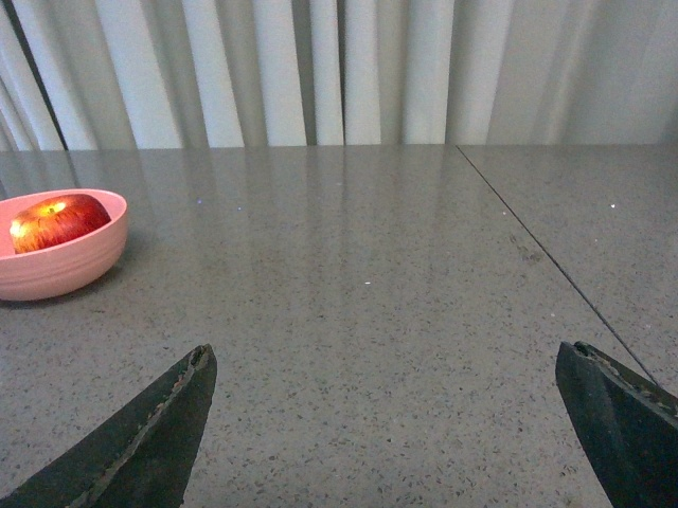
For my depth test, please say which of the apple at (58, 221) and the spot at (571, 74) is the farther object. I think the spot at (571, 74).
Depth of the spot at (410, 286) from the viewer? The depth is 34.8 cm.
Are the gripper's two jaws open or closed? Open
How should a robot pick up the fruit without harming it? Grip it gently around its sides and lift it straight up, so it doesn't bruise or knock the bowl.
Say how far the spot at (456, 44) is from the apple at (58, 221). Roughly 62.1 cm.
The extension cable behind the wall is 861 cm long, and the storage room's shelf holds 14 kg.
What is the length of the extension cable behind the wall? 861 cm
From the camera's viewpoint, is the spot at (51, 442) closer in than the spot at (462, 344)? yes
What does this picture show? A red and yellow apple sits in a pink bowl on a speckled grey surface, with pale curtains behind and two dark gripper jaws in the foreground.
